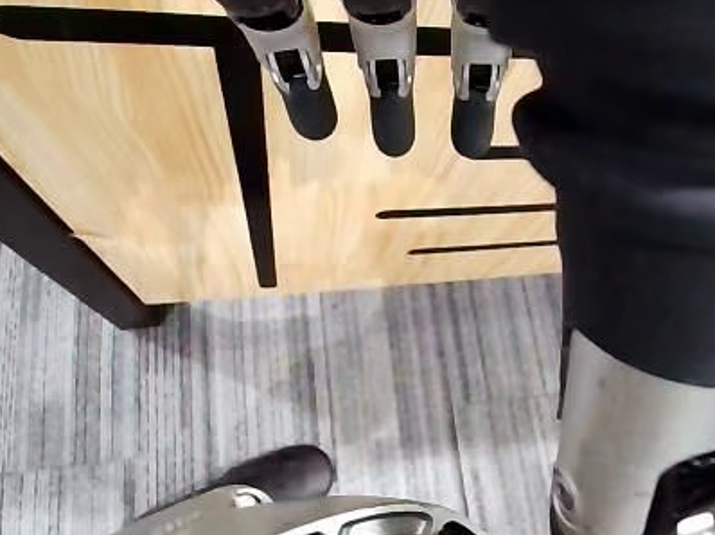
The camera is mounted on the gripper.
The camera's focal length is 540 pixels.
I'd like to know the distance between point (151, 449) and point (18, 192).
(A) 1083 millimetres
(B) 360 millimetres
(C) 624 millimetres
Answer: (B)
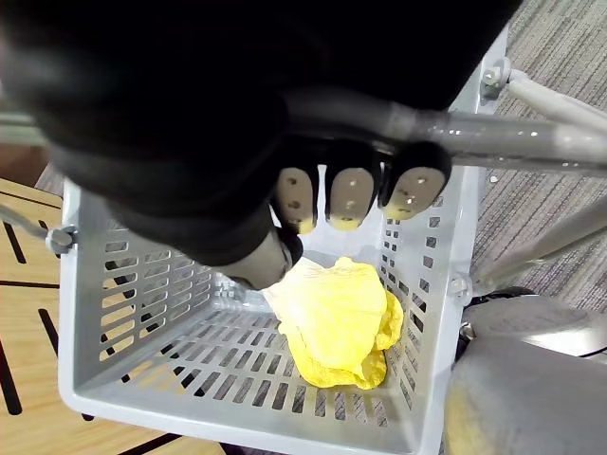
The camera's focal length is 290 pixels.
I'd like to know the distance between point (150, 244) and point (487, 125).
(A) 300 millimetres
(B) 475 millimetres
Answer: (A)
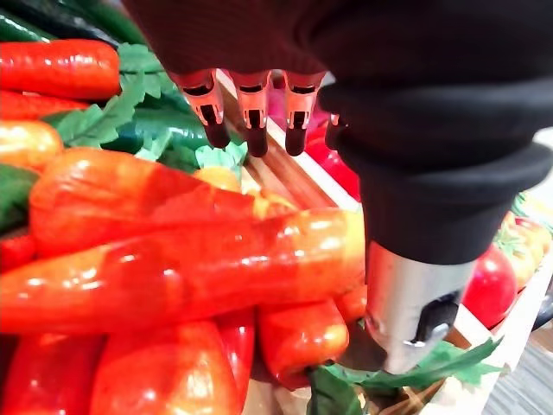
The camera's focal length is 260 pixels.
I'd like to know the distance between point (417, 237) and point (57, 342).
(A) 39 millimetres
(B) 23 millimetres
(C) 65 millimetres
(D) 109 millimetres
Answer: (D)
